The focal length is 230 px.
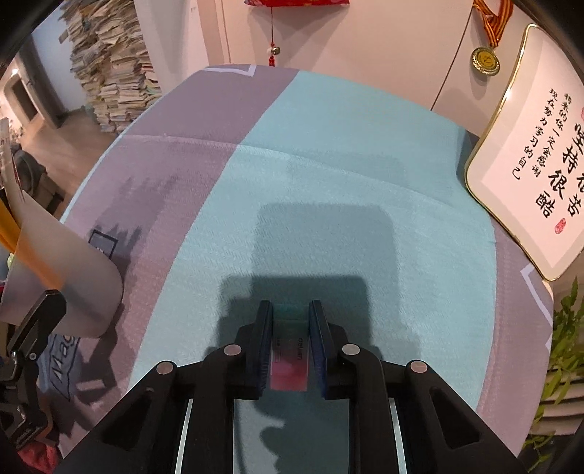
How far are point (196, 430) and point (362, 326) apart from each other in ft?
0.355

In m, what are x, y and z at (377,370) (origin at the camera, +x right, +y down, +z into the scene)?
(0.030, 0.042, 0.065)

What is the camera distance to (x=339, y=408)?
10.5 centimetres

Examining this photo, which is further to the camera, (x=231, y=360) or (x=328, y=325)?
(x=328, y=325)

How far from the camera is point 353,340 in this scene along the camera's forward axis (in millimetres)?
121

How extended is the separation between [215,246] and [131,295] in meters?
0.073

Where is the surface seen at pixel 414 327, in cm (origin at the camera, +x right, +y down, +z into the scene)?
(8.0, 5.1, 12.3)

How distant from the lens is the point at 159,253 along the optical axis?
139 millimetres

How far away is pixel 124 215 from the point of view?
15.0 centimetres

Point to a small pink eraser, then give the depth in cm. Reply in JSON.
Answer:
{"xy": [290, 365], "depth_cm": 10.7}

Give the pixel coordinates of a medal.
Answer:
(484,60)

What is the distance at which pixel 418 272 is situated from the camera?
137mm

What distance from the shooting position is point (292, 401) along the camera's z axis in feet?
0.351

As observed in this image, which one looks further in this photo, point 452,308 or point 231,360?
point 452,308

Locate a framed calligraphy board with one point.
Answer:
(529, 175)

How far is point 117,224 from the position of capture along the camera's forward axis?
147 mm

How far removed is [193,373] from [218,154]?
166mm

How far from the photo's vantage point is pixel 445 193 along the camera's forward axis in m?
0.164

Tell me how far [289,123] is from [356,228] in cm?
12.1

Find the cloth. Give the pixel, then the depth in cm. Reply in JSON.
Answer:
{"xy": [329, 182], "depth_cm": 16.2}

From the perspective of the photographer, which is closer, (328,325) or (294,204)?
(328,325)
